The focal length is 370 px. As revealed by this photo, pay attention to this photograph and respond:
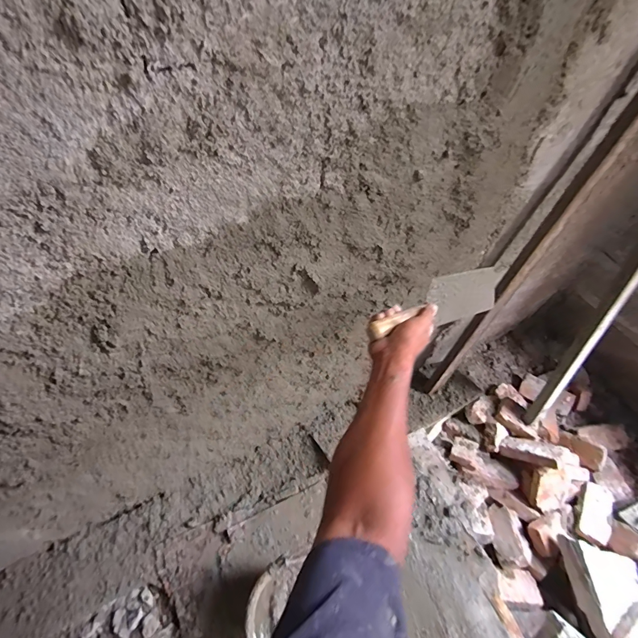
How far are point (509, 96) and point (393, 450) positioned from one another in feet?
1.682

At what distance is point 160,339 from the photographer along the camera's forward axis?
57.9cm

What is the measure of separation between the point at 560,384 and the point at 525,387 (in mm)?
240

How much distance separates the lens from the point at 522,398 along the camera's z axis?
123.5cm

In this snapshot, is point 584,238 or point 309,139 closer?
point 309,139

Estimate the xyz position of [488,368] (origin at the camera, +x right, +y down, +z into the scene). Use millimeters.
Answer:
(624, 183, 1343)

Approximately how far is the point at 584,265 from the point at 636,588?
35.24 inches

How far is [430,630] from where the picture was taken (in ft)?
2.889

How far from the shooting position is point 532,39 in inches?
18.25

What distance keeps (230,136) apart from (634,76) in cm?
69.9

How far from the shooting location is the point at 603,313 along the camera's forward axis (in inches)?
35.08

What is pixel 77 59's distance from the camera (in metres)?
0.310

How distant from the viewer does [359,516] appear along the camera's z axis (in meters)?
0.345

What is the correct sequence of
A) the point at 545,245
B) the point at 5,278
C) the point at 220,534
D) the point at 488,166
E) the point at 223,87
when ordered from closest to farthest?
the point at 223,87, the point at 5,278, the point at 488,166, the point at 545,245, the point at 220,534

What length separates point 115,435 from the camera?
74.0 cm

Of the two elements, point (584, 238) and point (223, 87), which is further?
point (584, 238)

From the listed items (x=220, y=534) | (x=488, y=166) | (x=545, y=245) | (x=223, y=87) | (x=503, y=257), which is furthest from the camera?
(x=220, y=534)

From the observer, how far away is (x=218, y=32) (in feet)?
1.102

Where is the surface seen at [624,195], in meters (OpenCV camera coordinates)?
(0.788, -0.320, 0.944)

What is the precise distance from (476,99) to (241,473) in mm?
1125

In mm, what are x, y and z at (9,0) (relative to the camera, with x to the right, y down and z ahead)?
(-228, -235, 269)

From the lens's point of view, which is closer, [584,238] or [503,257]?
[503,257]

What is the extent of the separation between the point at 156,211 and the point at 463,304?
50.7 cm
